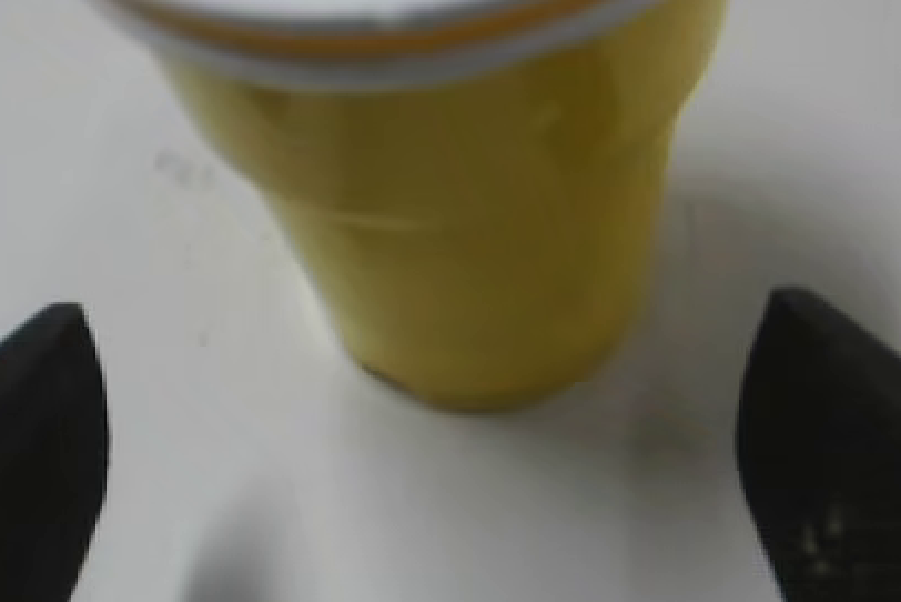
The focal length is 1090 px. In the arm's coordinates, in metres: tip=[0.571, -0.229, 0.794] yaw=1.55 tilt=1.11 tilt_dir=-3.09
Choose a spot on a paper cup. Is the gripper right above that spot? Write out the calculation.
Paper cup: at (422, 49)
Going straight down, the gripper lands at: (426, 392)
Offset right in the picture ≈ 0.006 m
Offset up in the picture ≈ 0.000 m
Picture right, in the arm's axes = (cos(yaw), sin(yaw)) = (cos(1.55), sin(1.55)) = (0.021, 1.000)
Picture up, in the arm's axes = (-sin(yaw), cos(yaw)) = (-1.000, 0.021)
Move = offset right × picture right + offset up × picture up = 0.006 × (0.021, 1.000) + 0.000 × (-1.000, 0.021) = (0.000, 0.006) m
Target = tip + move = (0.571, -0.229) + (0.000, 0.006) = (0.571, -0.223) m
Length of the move = √(0.000² + 0.006²) = 0.006 m
Lined up (within 0.02 m)? 0.006 < 0.02, so yes
